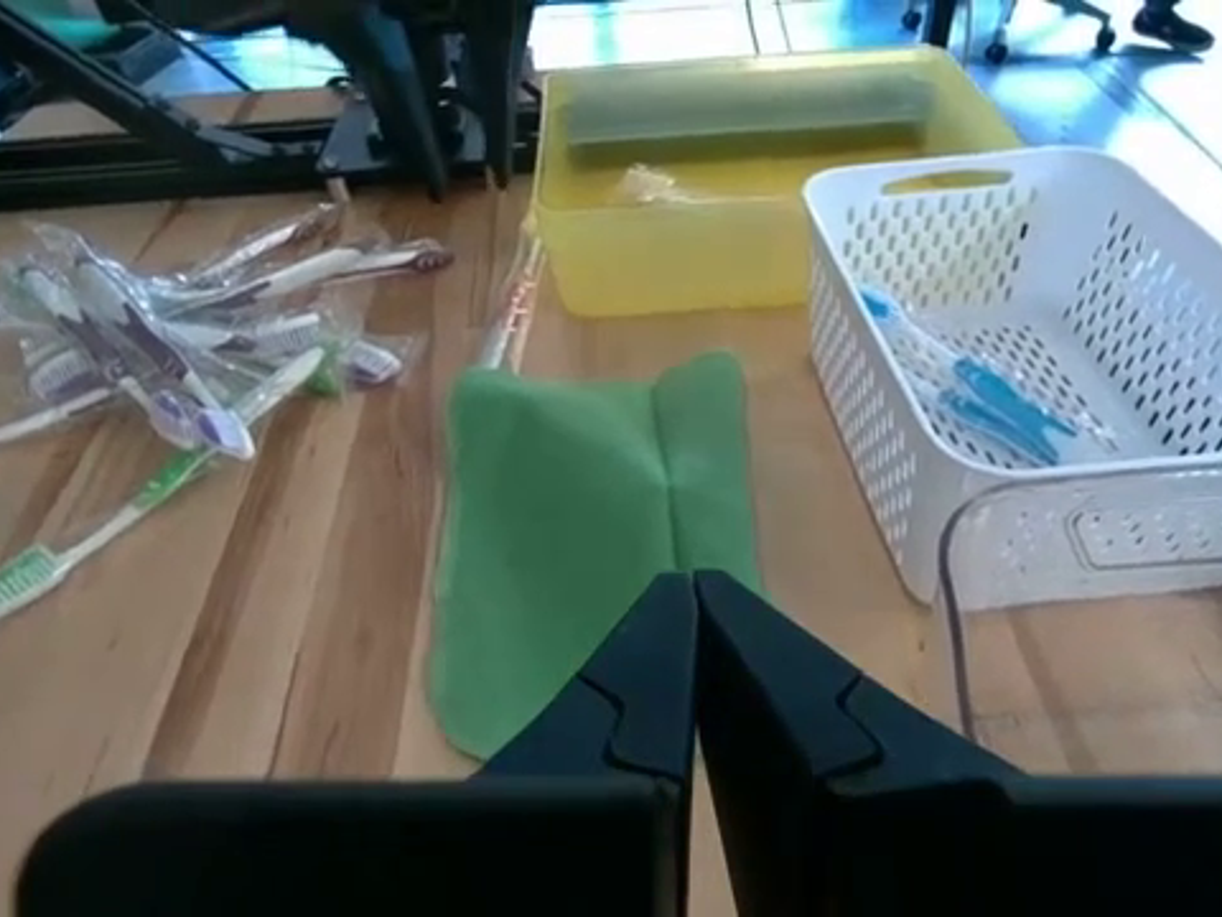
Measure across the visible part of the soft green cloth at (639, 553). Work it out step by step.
Physical size ≈ 12.3 cm
Opposite edges: (442, 566), (754, 546)
Size in the image = √((754 - 442)² + (566 - 546)²) = 313 px
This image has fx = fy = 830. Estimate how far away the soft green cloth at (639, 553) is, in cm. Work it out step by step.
Distance from the camera = focal length · physical size / size in the image = 830 · 12.3 / 313 = 32.6 cm
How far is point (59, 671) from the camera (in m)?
0.306
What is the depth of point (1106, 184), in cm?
35.6
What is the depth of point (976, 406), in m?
0.349
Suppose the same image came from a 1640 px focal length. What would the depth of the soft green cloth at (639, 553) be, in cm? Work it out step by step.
Distance from the camera = focal length · physical size / size in the image = 1640 · 12.3 / 313 = 64.4 cm
